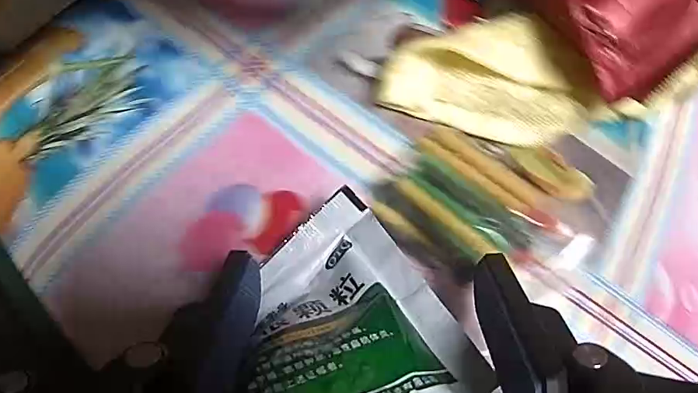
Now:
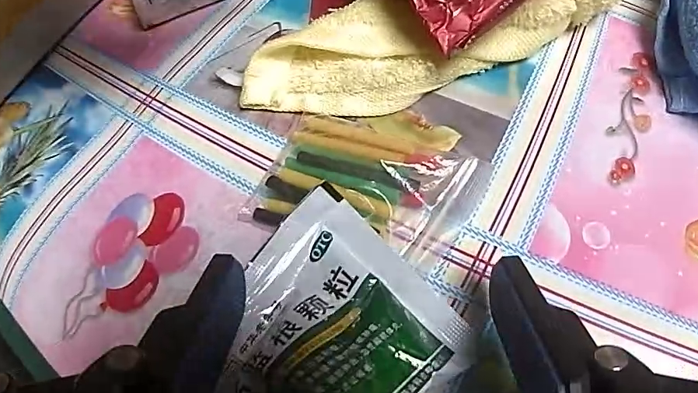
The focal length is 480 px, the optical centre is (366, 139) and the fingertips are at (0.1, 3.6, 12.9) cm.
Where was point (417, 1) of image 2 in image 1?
[589, 41]
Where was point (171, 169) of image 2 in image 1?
[288, 160]
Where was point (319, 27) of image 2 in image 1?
[469, 35]
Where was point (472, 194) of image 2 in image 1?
[600, 244]
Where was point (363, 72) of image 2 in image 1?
[510, 96]
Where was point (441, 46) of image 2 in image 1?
[606, 93]
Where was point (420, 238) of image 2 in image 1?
[557, 282]
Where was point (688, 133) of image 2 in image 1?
out of view
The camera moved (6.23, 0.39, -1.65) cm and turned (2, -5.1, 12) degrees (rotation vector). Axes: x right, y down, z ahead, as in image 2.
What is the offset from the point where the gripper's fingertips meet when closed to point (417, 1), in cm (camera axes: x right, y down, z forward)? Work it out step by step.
In image 1: (589, 41)
Lens distortion: too large to triangulate
Depth ≈ 15.9 cm
Right of the camera = (x − centre x) × depth ÷ focal length = (417 − 366) × 15.9 ÷ 480 = 1.7 cm
Down from the camera = (y − centre y) × depth ÷ focal length = (1 − 139) × 15.9 ÷ 480 = -4.6 cm
Offset = (right, down, depth) − fingertips = (1.7, -4.6, 15.9) − (0.1, 3.6, 12.9) = (1.6, -8.2, 3.0) cm
Between the fingers? no
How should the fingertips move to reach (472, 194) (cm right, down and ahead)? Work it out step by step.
In image 1: (600, 244)
Lens distortion: too large to triangulate
Depth ≈ 15.0 cm
Right of the camera = (x − centre x) × depth ÷ focal length = (472 − 366) × 15.0 ÷ 480 = 3.3 cm
Down from the camera = (y − centre y) × depth ÷ focal length = (194 − 139) × 15.0 ÷ 480 = 1.7 cm
Offset = (right, down, depth) − fingertips = (3.3, 1.7, 15.0) − (0.1, 3.6, 12.9) = (3.2, -1.9, 2.1) cm
Between the fingers? no
